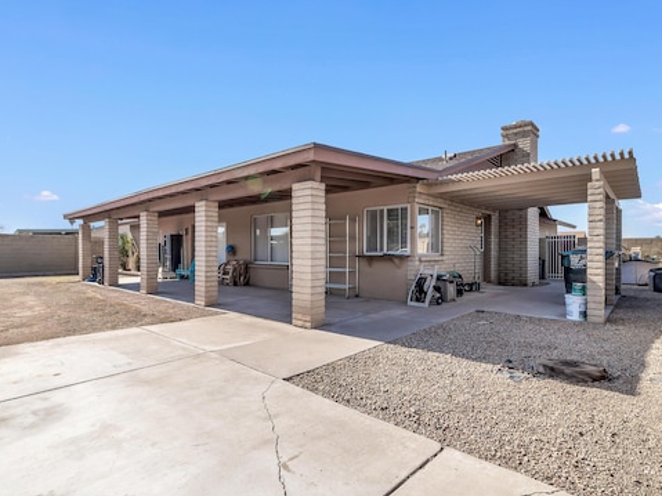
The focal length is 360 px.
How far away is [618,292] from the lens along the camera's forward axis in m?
11.1

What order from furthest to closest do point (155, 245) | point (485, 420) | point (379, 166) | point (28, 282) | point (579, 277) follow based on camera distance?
1. point (28, 282)
2. point (155, 245)
3. point (579, 277)
4. point (379, 166)
5. point (485, 420)

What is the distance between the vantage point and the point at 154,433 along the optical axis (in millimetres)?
2909

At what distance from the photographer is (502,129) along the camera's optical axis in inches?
549

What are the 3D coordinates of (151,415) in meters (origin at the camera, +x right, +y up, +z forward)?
(-1.61, -1.50, 3.24)

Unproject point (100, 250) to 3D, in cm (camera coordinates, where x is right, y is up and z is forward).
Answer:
(-1558, -19, 2459)

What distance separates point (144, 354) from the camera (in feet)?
16.7

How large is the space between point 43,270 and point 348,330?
74.4ft

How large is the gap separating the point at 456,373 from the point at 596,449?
169cm

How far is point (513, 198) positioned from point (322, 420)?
990cm

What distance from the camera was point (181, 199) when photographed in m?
11.0

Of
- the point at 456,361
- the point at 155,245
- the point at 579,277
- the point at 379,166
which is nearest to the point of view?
the point at 456,361

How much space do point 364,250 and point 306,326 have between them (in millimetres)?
4212

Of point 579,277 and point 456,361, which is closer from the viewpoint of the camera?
point 456,361

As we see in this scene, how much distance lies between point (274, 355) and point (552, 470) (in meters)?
3.48

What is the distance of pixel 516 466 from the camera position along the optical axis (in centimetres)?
244

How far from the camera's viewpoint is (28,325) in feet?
23.2

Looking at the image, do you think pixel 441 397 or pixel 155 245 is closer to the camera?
pixel 441 397

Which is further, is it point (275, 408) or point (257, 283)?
point (257, 283)

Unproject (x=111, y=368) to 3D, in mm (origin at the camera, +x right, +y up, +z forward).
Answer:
(-2732, -1498, 4510)

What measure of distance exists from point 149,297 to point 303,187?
23.8 ft

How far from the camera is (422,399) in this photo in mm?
3546

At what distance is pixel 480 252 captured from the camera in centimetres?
1271
